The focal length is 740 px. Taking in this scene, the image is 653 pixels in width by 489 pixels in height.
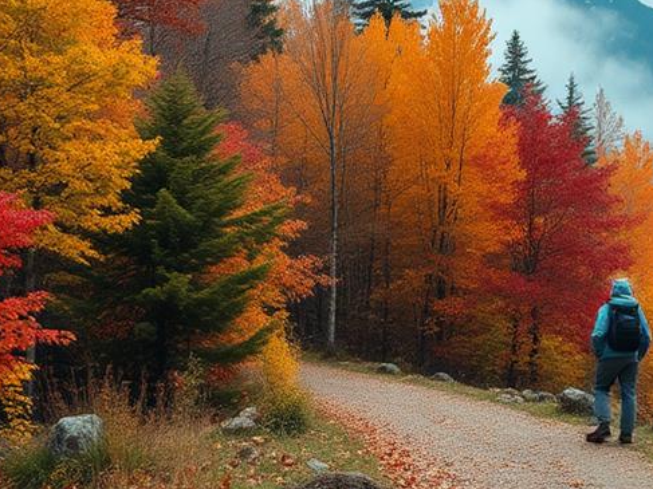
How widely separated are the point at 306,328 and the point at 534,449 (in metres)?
19.9

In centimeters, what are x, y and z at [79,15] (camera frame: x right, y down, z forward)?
(-438, -413, 1380)

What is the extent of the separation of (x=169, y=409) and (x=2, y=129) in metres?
5.87

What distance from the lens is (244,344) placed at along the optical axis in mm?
13616

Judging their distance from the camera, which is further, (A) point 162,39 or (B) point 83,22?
(A) point 162,39

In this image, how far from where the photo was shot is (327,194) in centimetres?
2685

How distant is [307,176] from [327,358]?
7.24 meters

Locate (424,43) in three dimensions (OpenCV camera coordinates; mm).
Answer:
(3725, -7601, 27579)

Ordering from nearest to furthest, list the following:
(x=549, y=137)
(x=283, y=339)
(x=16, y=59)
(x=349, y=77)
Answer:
(x=16, y=59) → (x=283, y=339) → (x=549, y=137) → (x=349, y=77)

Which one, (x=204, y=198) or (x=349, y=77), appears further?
(x=349, y=77)

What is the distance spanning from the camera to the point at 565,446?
10.3 meters

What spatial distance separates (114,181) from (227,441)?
4.93 meters

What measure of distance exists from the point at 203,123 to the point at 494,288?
10.6m

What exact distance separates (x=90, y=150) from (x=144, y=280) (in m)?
2.48

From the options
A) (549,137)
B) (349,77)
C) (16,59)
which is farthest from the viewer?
(349,77)

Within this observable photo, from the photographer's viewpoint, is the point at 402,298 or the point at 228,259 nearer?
the point at 228,259

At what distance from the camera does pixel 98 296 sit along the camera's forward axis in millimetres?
14009

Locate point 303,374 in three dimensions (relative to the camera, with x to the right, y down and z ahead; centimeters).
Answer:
(-53, 338, 1984)

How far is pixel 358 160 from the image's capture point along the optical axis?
26.9 metres

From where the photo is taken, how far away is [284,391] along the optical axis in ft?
42.1

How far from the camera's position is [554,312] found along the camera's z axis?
2102 centimetres

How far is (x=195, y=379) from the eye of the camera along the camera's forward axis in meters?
12.1

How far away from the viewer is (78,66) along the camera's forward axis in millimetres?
13306
